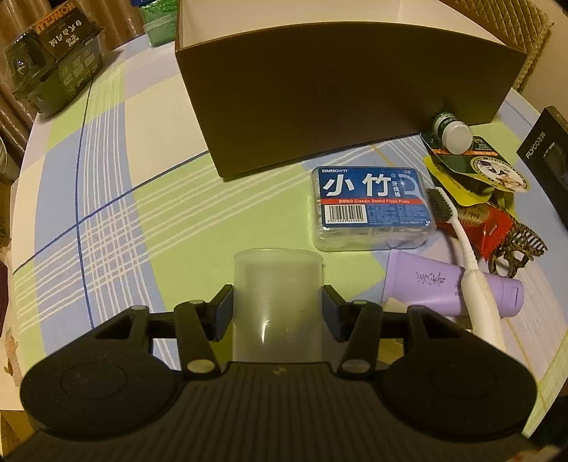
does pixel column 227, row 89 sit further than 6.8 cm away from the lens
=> Yes
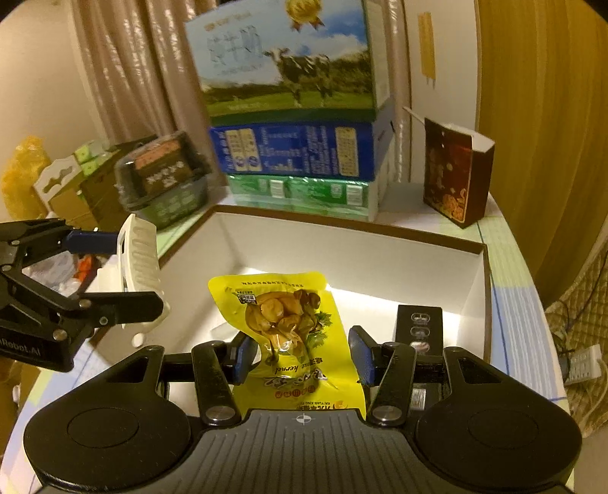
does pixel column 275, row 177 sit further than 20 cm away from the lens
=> Yes
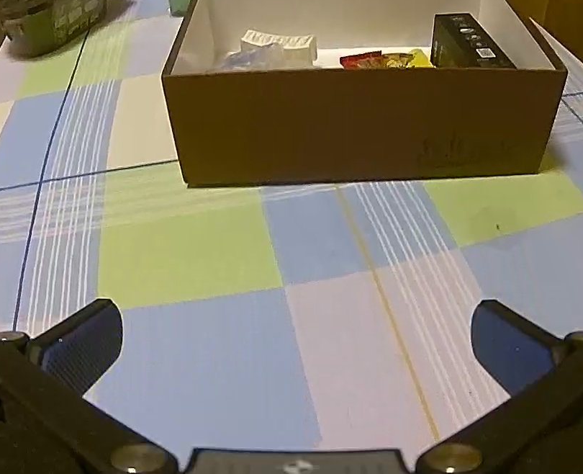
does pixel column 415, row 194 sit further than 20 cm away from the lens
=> Yes
